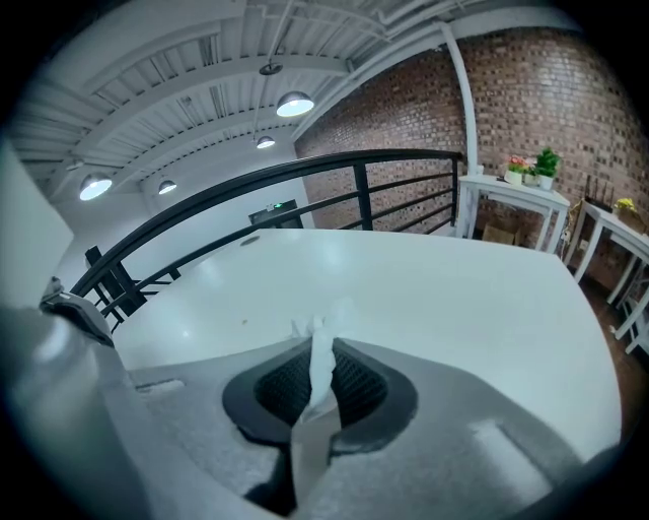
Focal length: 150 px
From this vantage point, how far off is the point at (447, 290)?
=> approximately 136 millimeters
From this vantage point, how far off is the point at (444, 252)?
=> approximately 189 millimeters
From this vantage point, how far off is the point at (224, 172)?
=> approximately 3929 millimeters
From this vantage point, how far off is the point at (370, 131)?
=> approximately 2131 millimeters
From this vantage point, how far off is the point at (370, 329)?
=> approximately 126 millimeters
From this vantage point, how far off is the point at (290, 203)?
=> approximately 5613 millimeters
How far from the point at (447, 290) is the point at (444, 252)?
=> approximately 82 millimeters
